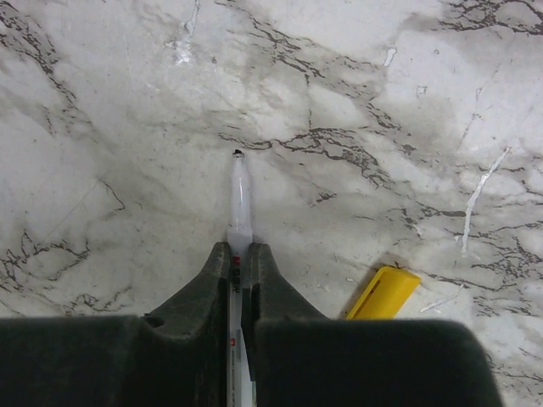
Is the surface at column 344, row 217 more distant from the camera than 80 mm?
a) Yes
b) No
a)
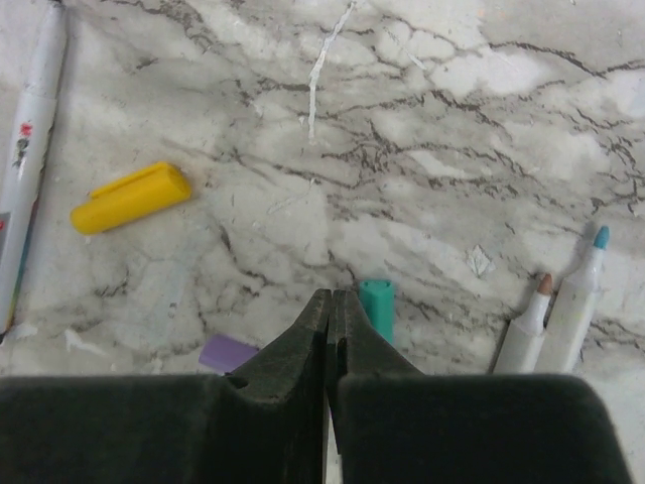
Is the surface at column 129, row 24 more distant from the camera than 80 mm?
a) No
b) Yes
b)
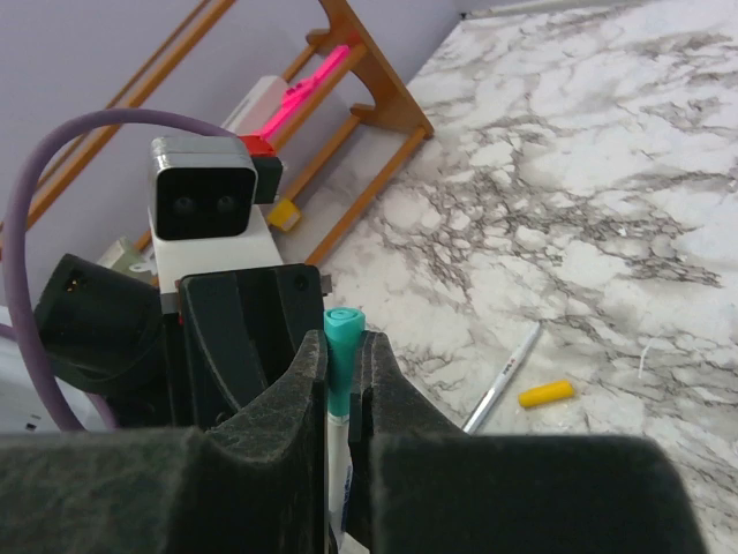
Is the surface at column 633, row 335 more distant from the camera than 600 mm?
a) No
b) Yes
a)
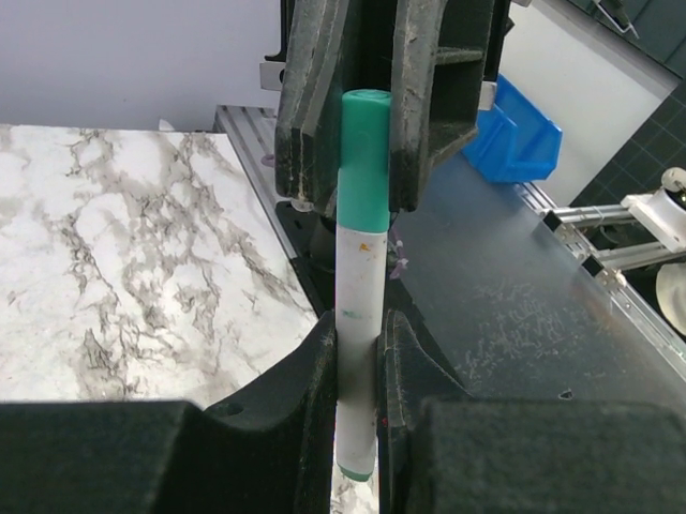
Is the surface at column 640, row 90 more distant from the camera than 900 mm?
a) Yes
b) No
a)
